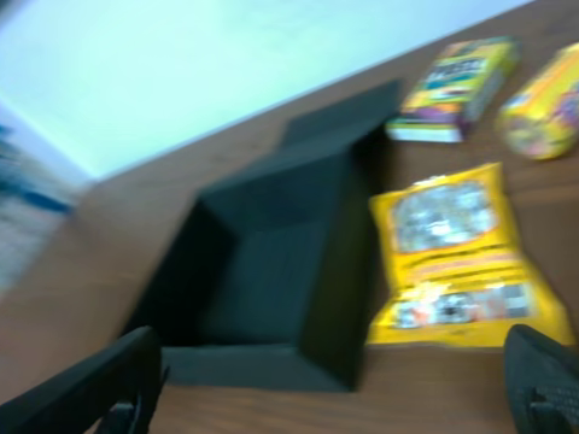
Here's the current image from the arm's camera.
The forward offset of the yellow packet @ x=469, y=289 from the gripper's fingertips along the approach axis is 13.8cm.
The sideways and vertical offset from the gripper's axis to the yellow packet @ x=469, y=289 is 9.2cm right and 7.7cm down.
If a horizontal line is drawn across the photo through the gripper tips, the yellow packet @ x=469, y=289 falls above it.
